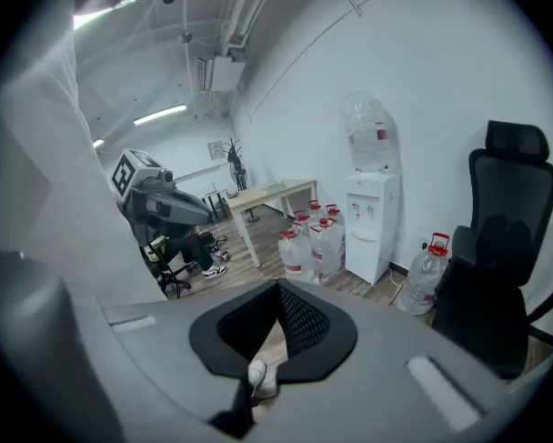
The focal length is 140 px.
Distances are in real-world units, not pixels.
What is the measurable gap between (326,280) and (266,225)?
5.164 feet

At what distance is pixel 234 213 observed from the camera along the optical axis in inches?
49.76

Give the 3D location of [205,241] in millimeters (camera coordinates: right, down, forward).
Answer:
(-1227, 353, 2222)

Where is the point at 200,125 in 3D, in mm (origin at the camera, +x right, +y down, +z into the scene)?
(-2373, -2924, 3364)

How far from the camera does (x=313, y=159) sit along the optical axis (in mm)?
1431

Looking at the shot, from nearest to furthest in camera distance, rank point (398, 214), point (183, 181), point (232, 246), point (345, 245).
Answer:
point (398, 214) < point (345, 245) < point (232, 246) < point (183, 181)

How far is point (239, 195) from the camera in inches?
68.33

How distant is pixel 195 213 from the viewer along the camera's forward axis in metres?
0.197

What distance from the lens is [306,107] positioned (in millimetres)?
1192

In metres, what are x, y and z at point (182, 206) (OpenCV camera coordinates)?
(-0.145, -0.021, 0.188)

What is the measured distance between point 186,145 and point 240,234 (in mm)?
3386

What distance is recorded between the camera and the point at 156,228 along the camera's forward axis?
201mm

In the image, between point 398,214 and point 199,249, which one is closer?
point 398,214

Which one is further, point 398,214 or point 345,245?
point 345,245

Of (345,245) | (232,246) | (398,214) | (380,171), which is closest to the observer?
(380,171)

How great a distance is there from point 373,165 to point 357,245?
0.587 meters

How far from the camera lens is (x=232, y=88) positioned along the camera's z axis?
7.064 feet

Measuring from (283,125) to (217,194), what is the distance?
2.392m

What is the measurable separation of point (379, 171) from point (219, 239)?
247.7 centimetres

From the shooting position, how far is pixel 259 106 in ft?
6.520

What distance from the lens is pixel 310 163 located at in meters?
1.491

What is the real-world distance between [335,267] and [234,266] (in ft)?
3.813

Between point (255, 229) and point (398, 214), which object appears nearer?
point (398, 214)
